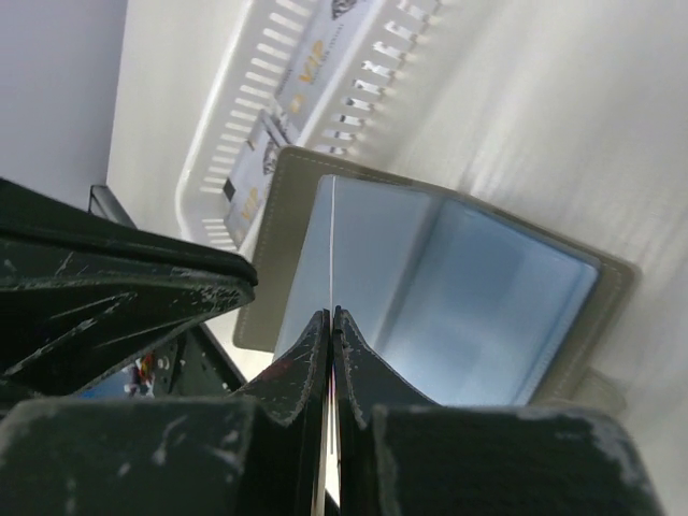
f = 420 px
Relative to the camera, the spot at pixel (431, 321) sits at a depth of 19.0 cm.
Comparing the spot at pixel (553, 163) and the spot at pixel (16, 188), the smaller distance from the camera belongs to the spot at pixel (16, 188).
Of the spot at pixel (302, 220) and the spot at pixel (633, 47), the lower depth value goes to the spot at pixel (633, 47).
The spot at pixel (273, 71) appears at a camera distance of 28.0 cm.
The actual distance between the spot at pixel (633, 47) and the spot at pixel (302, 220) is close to 13.9 cm.
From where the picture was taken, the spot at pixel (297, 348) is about 10.5 cm away.
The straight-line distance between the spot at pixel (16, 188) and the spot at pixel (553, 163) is 18.4 cm.
